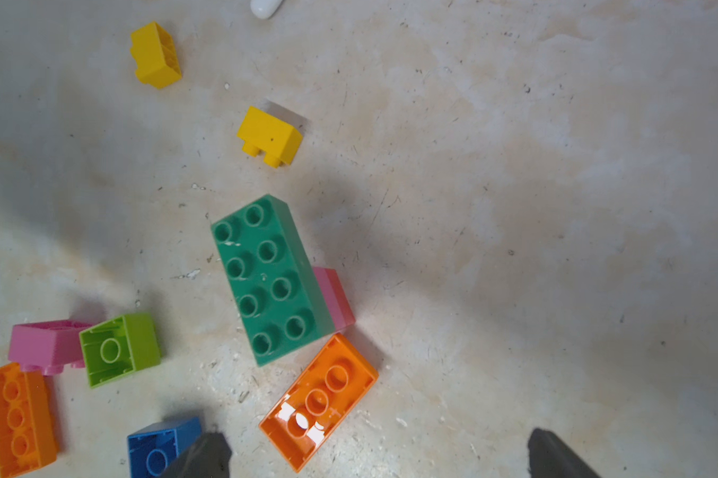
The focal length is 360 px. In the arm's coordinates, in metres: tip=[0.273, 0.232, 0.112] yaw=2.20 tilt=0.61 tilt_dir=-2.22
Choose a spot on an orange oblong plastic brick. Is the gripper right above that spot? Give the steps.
Orange oblong plastic brick: at (338, 377)
Going straight down, the gripper lands at: (417, 362)
Error right in the image ≈ -0.041 m
Error up in the image ≈ -0.007 m
Image right, in the arm's axes = (cos(yaw), sin(yaw)) = (cos(2.20), sin(2.20)) = (-0.589, 0.808)
Image up, in the arm's axes = (-sin(yaw), cos(yaw)) = (-0.808, -0.589)
Move = error right · image right + error up · image up = -0.041 · (-0.589, 0.808) + (-0.007) · (-0.808, -0.589) = (0.030, -0.029) m
New position = tip + move = (0.273, 0.232) + (0.030, -0.029) = (0.303, 0.203) m
Distance to move = √(0.030² + (-0.029)²) = 0.042 m
Lined up (within 0.02 m)? 0.042 ≥ 0.02, so no
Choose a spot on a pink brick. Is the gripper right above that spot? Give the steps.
Pink brick: at (44, 348)
Going straight down, the gripper lands at: (417, 362)
Error right in the image ≈ -0.207 m
Error up in the image ≈ 0.005 m
Image right, in the arm's axes = (cos(yaw), sin(yaw)) = (cos(2.20), sin(2.20)) = (-0.589, 0.808)
Image up, in the arm's axes = (-sin(yaw), cos(yaw)) = (-0.808, -0.589)
Move = error right · image right + error up · image up = -0.207 · (-0.589, 0.808) + 0.005 · (-0.808, -0.589) = (0.118, -0.170) m
New position = tip + move = (0.273, 0.232) + (0.118, -0.170) = (0.391, 0.062) m
Distance to move = √(0.118² + (-0.170)²) = 0.207 m
Lined up (within 0.02 m)? 0.207 ≥ 0.02, so no
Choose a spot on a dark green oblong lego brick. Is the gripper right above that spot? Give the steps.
Dark green oblong lego brick: at (271, 277)
Going straight down, the gripper lands at: (417, 362)
Error right in the image ≈ -0.057 m
Error up in the image ≈ 0.042 m
Image right, in the arm's axes = (cos(yaw), sin(yaw)) = (cos(2.20), sin(2.20)) = (-0.589, 0.808)
Image up, in the arm's axes = (-sin(yaw), cos(yaw)) = (-0.808, -0.589)
Move = error right · image right + error up · image up = -0.057 · (-0.589, 0.808) + 0.042 · (-0.808, -0.589) = (0.000, -0.071) m
New position = tip + move = (0.273, 0.232) + (0.000, -0.071) = (0.273, 0.161) m
Distance to move = √(0.000² + (-0.071)²) = 0.071 m
Lined up (within 0.02 m)? 0.071 ≥ 0.02, so no
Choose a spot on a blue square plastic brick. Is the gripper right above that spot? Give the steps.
Blue square plastic brick: at (158, 443)
Going straight down, the gripper lands at: (417, 362)
Error right in the image ≈ -0.145 m
Error up in the image ≈ -0.045 m
Image right, in the arm's axes = (cos(yaw), sin(yaw)) = (cos(2.20), sin(2.20)) = (-0.589, 0.808)
Image up, in the arm's axes = (-sin(yaw), cos(yaw)) = (-0.808, -0.589)
Move = error right · image right + error up · image up = -0.145 · (-0.589, 0.808) + (-0.045) · (-0.808, -0.589) = (0.122, -0.091) m
New position = tip + move = (0.273, 0.232) + (0.122, -0.091) = (0.395, 0.141) m
Distance to move = √(0.122² + (-0.091)²) = 0.152 m
Lined up (within 0.02 m)? 0.152 ≥ 0.02, so no
